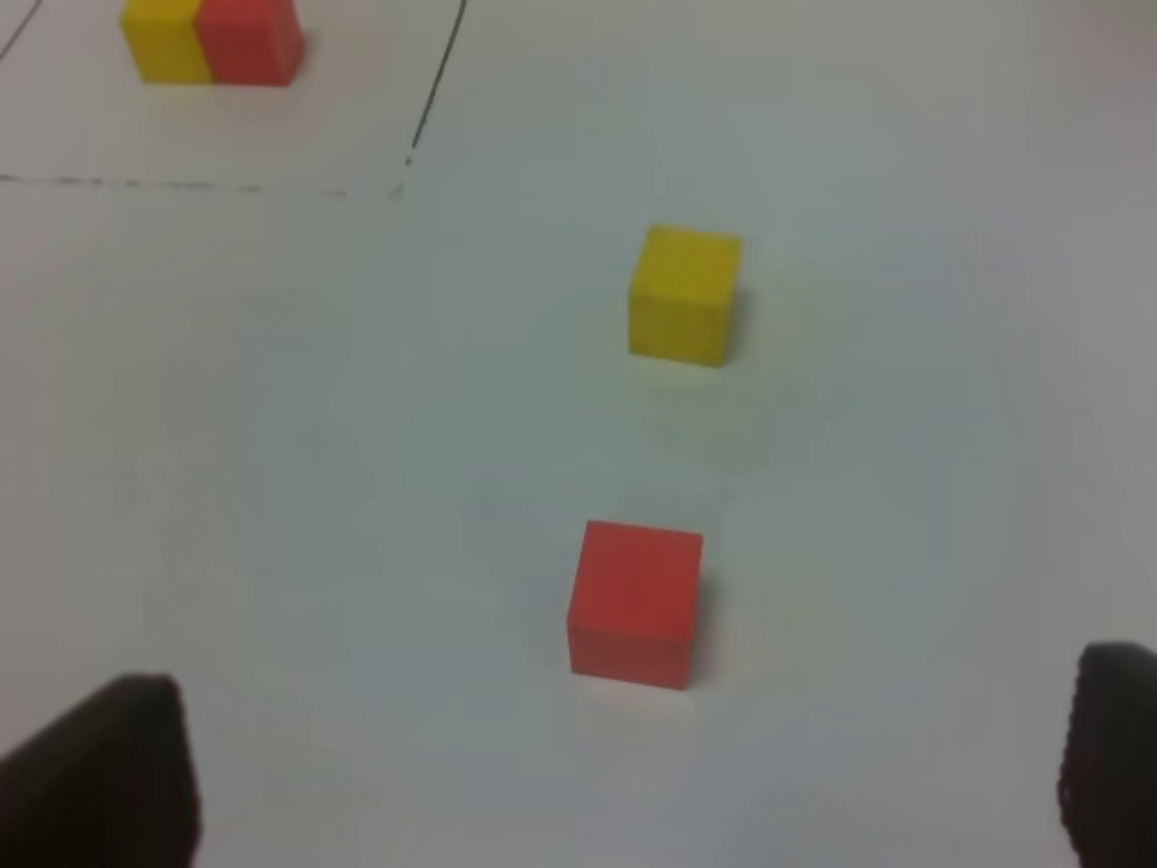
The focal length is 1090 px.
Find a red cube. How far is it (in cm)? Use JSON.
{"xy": [633, 603], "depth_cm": 35.7}
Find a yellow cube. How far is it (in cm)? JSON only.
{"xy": [686, 295], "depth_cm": 43.9}
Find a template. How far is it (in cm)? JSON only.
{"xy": [210, 40], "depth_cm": 57.2}
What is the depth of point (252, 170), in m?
0.557
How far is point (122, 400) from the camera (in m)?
0.464
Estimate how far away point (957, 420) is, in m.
0.445
